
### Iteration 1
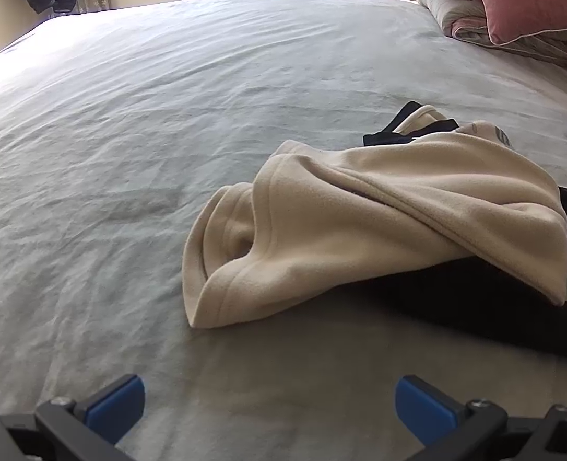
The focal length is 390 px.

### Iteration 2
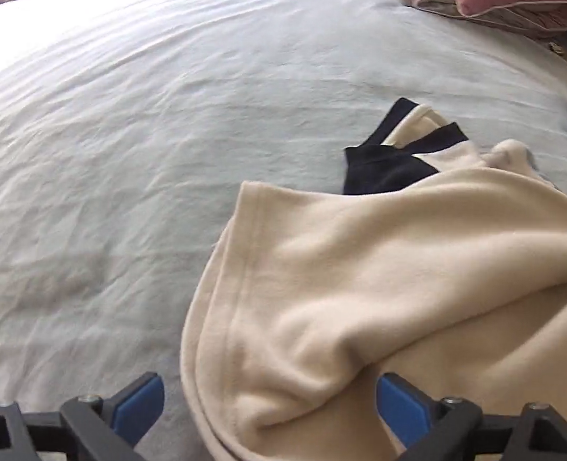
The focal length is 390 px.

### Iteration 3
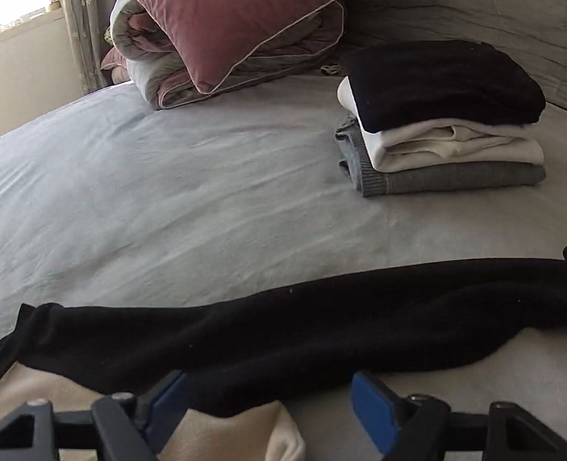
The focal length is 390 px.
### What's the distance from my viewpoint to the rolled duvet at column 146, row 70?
The rolled duvet at column 146, row 70 is at a depth of 74.9 cm.

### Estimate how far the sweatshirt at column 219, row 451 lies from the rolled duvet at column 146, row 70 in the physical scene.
In the real scene, the rolled duvet at column 146, row 70 and the sweatshirt at column 219, row 451 are separated by 79.1 cm, point to point.

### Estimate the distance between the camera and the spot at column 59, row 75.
The z-distance from the camera to the spot at column 59, row 75 is 179.7 cm.

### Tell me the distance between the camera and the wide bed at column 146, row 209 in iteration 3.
The estimated depth of the wide bed at column 146, row 209 in iteration 3 from the camera is 36.6 cm.

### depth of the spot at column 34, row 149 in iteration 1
Along the camera's viewing axis, the spot at column 34, row 149 in iteration 1 is 41.1 cm out.

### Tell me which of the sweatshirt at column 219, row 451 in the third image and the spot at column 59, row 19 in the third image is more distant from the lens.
Measured from the camera, the farther of the sweatshirt at column 219, row 451 in the third image and the spot at column 59, row 19 in the third image is the spot at column 59, row 19 in the third image.

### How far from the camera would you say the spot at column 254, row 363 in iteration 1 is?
The range from the camera to the spot at column 254, row 363 in iteration 1 is 20.0 cm.

